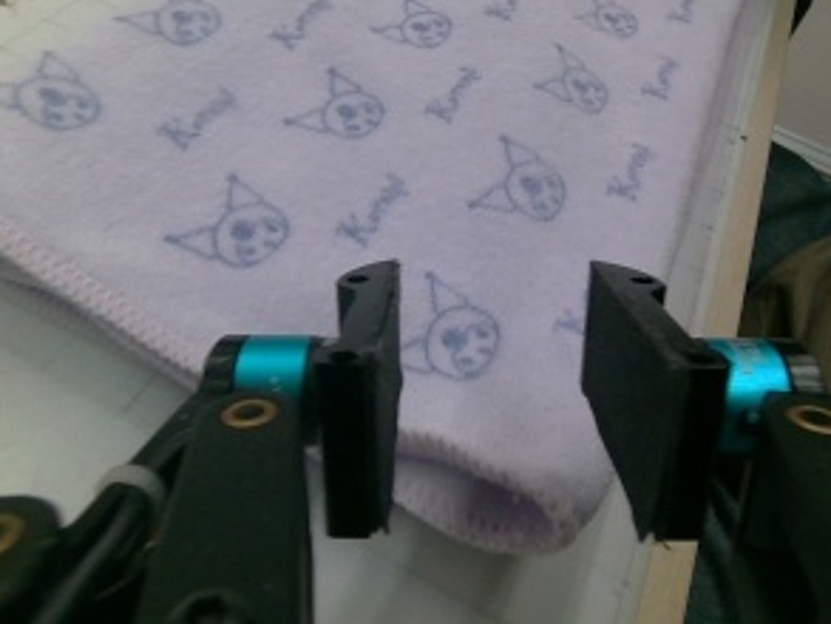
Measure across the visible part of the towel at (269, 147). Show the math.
Real span ≈ 19.0 cm
Edges: (11, 74), (669, 260)
Span in the image = sqrt((669 - 11)^2 + (260 - 74)^2) = 684 px
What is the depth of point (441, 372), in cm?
13.5
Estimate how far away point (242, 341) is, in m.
0.084
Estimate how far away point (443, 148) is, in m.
0.189
